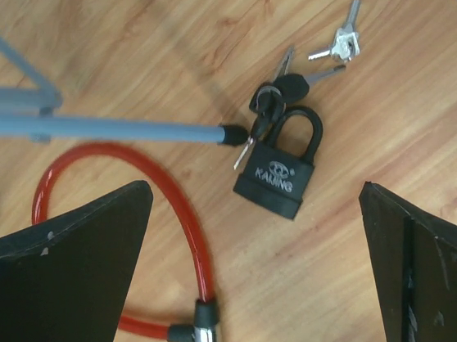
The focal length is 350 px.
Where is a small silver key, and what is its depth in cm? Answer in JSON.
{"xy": [344, 49], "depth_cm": 28.1}
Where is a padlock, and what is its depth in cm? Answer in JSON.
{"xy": [277, 173], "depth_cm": 27.9}
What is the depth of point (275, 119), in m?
0.279
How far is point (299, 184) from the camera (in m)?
0.279
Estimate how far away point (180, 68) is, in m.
0.318
